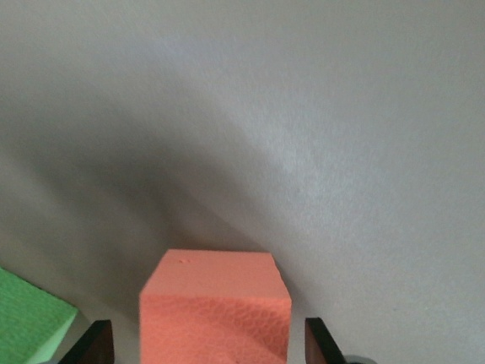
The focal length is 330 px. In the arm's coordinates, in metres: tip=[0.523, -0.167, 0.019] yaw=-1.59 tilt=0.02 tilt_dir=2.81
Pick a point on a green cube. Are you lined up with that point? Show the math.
Green cube: at (2, 325)
Where the gripper would land: (210, 322)
Offset right in the picture ≈ -0.095 m
Offset up in the picture ≈ 0.006 m
Picture right, in the arm's axes = (cos(yaw), sin(yaw)) = (cos(-1.59), sin(-1.59)) = (-0.019, -1.000)
Picture up, in the arm's axes = (-sin(yaw), cos(yaw)) = (1.000, -0.019)
Move = offset right * picture right + offset up * picture up = -0.095 * (-0.019, -1.000) + 0.006 * (1.000, -0.019) = (0.008, 0.095) m
Target = tip + move = (0.523, -0.167) + (0.008, 0.095) = (0.531, -0.072) m
Distance to move = sqrt(0.008^2 + 0.095^2) = 0.095 m
Lined up (within 0.02 m)? 0.095 >= 0.02, so no
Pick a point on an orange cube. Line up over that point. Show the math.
Orange cube: at (212, 329)
Where the gripper would land: (210, 322)
Offset right in the picture ≈ 0.005 m
Offset up in the picture ≈ 0.020 m (as if seen from straight overhead; perspective puts the point's pixel below the landing spot)
Picture right, in the arm's axes = (cos(yaw), sin(yaw)) = (cos(-1.59), sin(-1.59)) = (-0.019, -1.000)
Picture up, in the arm's axes = (-sin(yaw), cos(yaw)) = (1.000, -0.019)
Move = offset right * picture right + offset up * picture up = 0.005 * (-0.019, -1.000) + 0.020 * (1.000, -0.019) = (0.020, -0.005) m
Target = tip + move = (0.523, -0.167) + (0.020, -0.005) = (0.543, -0.172) m
Distance to move = sqrt(0.020^2 + (-0.005)^2) = 0.021 m
Already lined up (within 0.02 m)? 0.021 >= 0.02, so no
